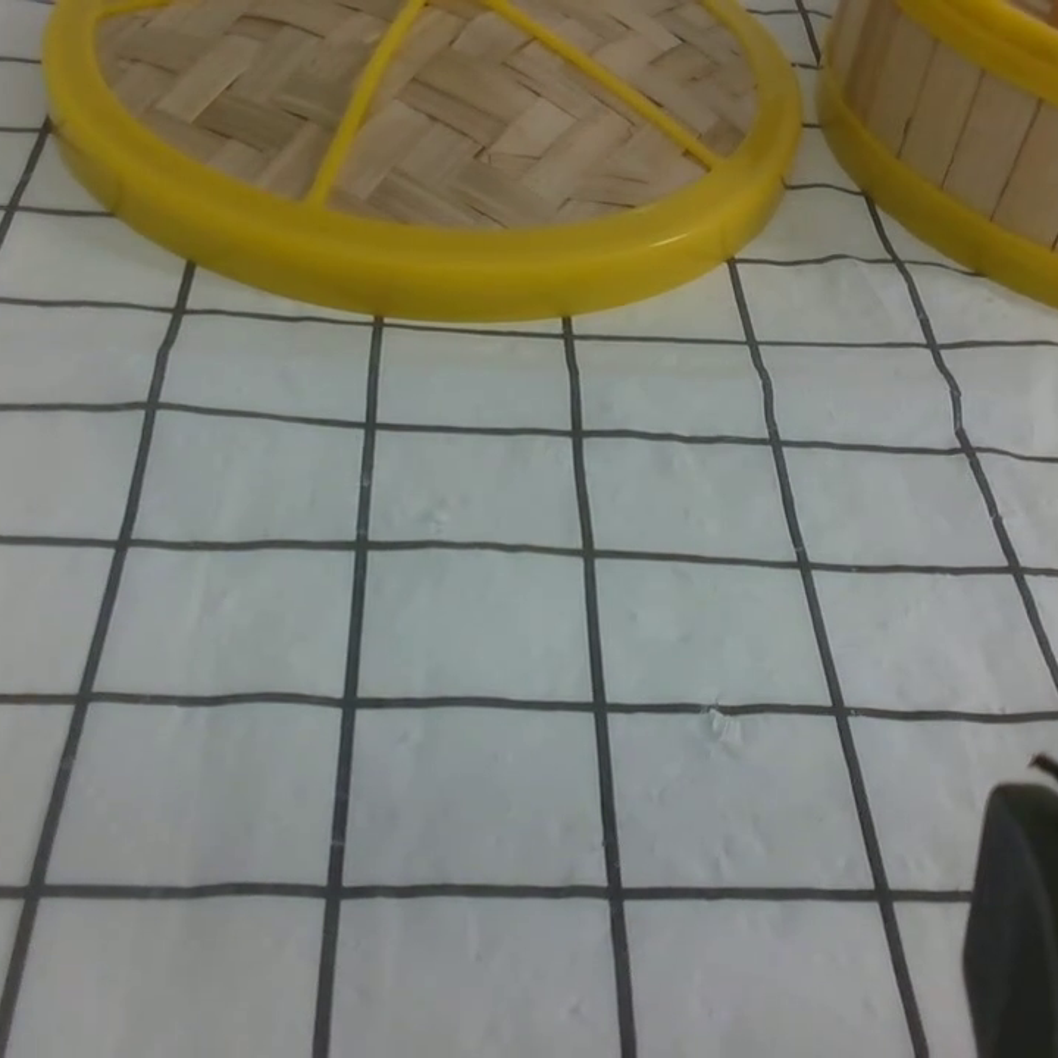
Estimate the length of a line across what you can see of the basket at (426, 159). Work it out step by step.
True size ≈ 20.4 cm
Opposite edges: (66, 160), (791, 160)
Size in pixels = 791 - 66 = 725 px
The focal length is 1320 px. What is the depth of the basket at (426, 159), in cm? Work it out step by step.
Depth = focal length · true size / size in pixels = 1320 · 20.4 / 725 = 37.1 cm
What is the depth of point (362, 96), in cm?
35.5
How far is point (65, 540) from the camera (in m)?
0.280
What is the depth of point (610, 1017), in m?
0.223
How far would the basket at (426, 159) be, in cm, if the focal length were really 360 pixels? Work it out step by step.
Depth = focal length · true size / size in pixels = 360 · 20.4 / 725 = 10.1 cm
